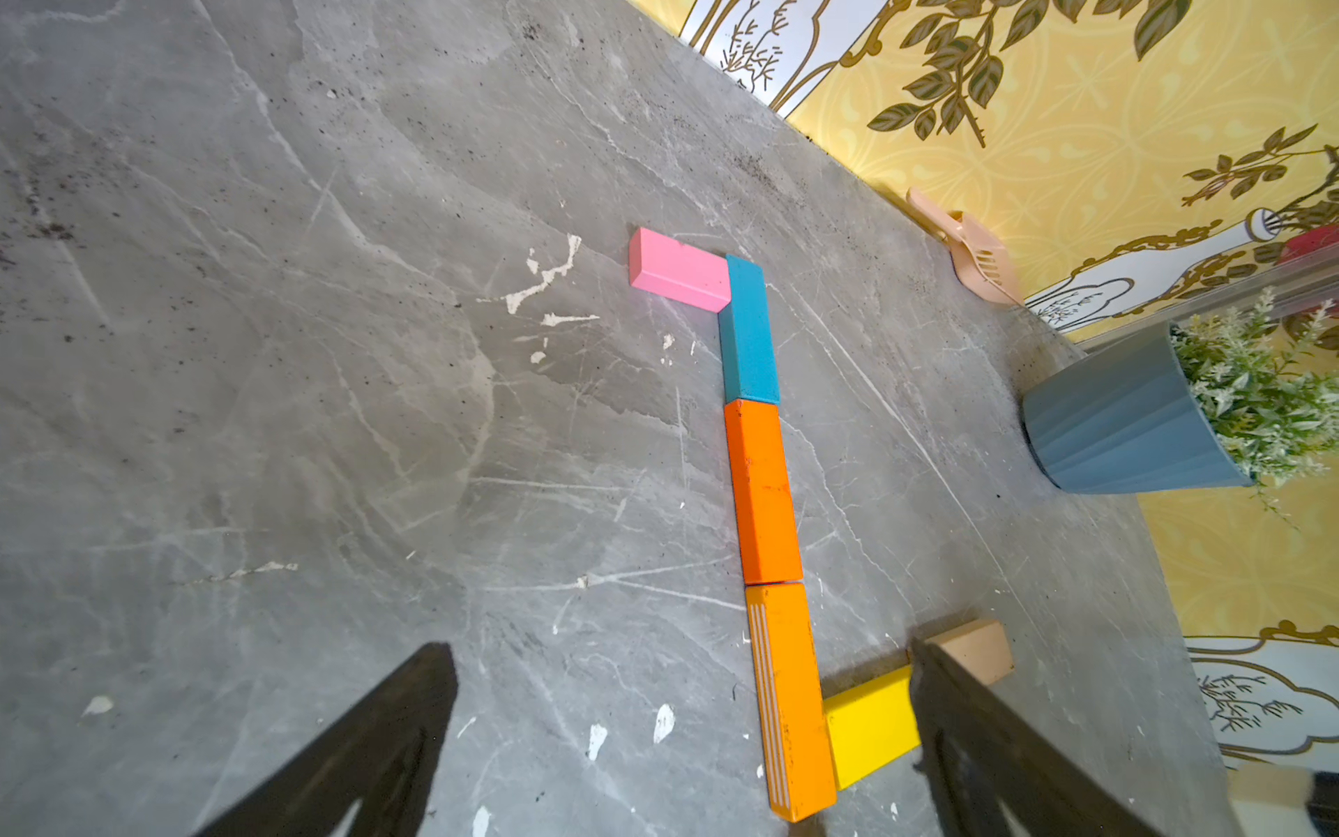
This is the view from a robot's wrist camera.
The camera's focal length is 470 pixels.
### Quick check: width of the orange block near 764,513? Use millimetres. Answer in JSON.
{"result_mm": 30}

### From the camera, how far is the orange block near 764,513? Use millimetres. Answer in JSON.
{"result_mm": 239}

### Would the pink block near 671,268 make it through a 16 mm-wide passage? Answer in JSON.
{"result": false}

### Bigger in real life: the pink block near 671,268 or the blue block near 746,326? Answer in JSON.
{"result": "blue block"}

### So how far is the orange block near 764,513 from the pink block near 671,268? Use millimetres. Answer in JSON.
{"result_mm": 132}

